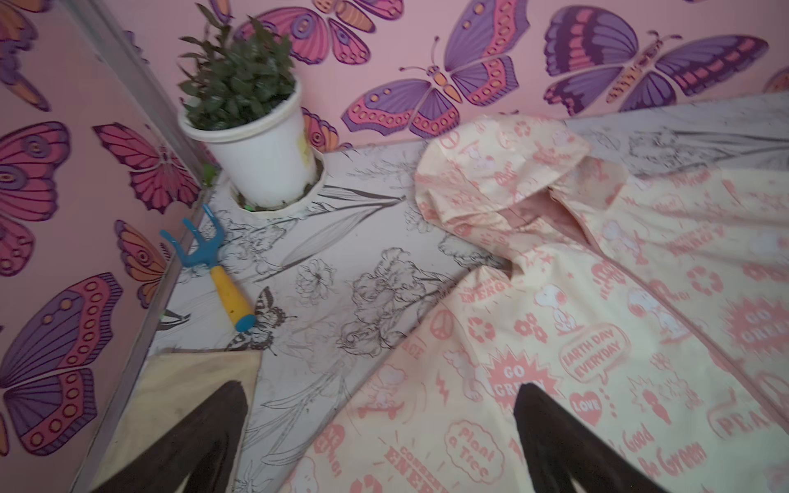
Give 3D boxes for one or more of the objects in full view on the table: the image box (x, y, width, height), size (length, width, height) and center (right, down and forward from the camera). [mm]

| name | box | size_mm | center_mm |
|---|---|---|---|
| blue yellow garden fork | [160, 205, 96, 127] | [221, 72, 24] | [-248, 30, 377] |

